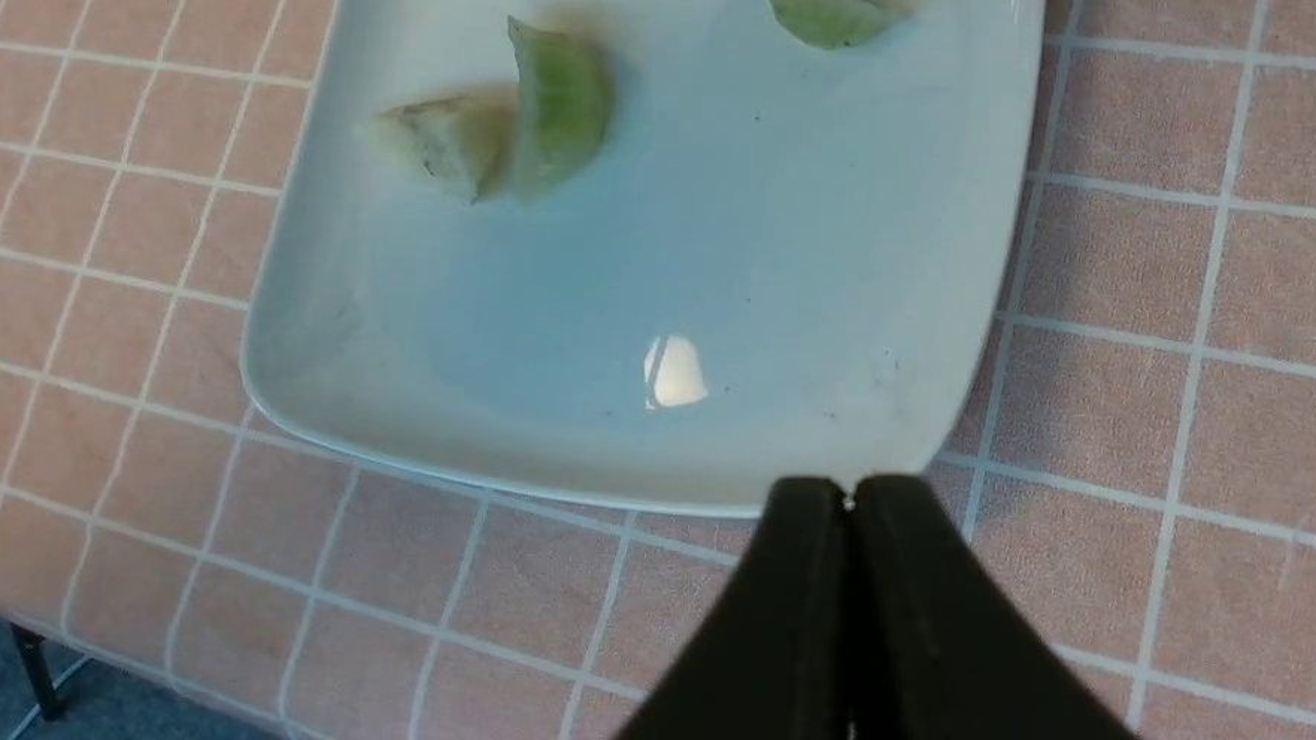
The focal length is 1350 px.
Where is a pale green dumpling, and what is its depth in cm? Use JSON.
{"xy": [566, 93], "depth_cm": 40.1}
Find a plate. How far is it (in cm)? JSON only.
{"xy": [678, 334], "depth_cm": 38.3}
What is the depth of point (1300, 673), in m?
0.304
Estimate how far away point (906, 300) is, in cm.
35.8
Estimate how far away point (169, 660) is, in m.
0.422
